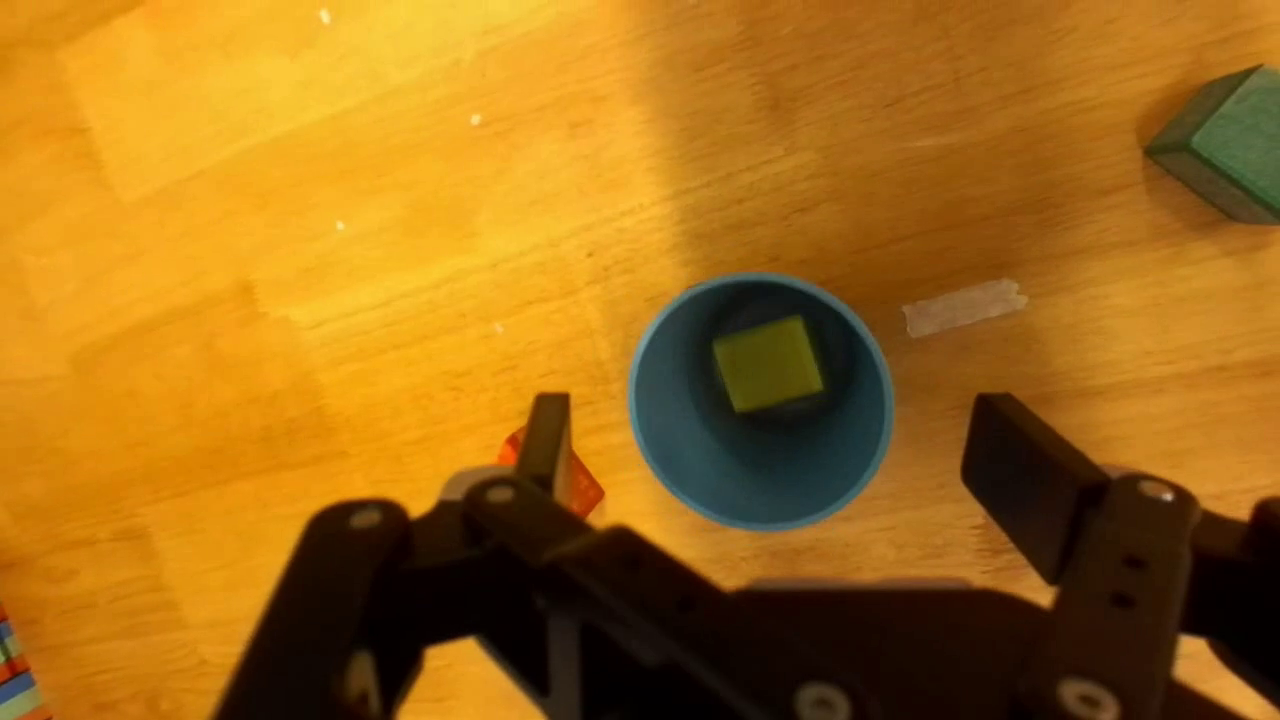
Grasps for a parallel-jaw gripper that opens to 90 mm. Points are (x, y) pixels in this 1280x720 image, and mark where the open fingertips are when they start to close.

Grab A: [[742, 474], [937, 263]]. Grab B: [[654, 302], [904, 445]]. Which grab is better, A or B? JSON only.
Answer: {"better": "B", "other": "finger_hits_object"}

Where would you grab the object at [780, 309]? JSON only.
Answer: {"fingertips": [[646, 308], [898, 463]]}

